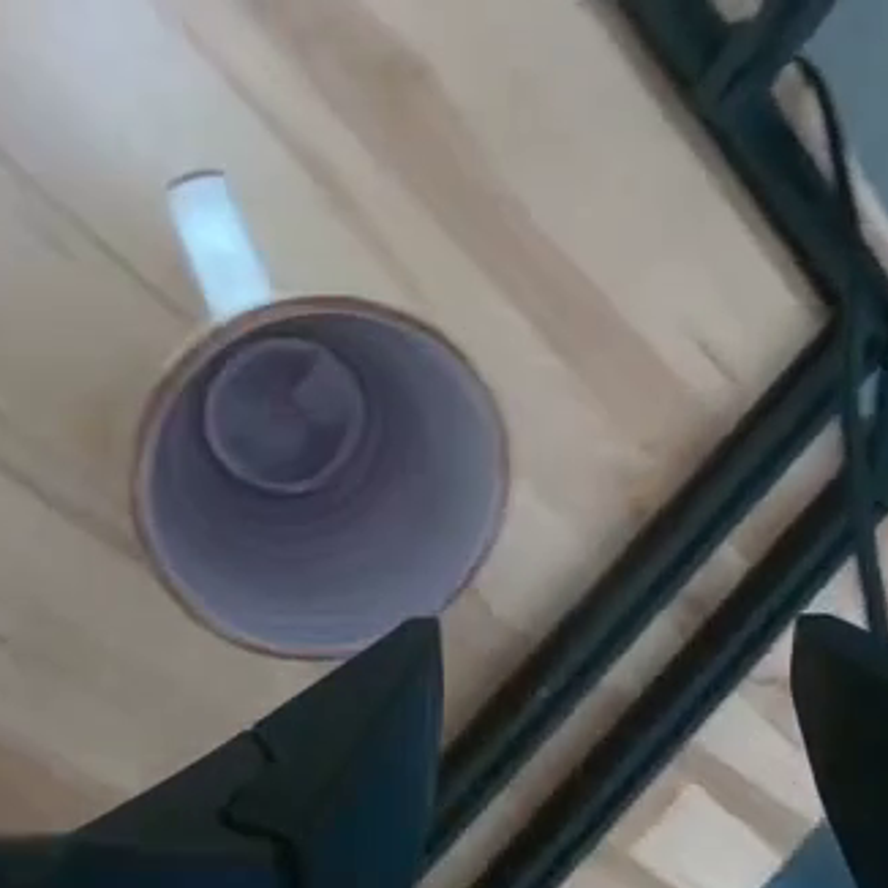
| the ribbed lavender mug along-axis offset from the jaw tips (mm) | 187 |
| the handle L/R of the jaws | left |
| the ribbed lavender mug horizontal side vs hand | left |
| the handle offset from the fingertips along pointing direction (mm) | 110 |
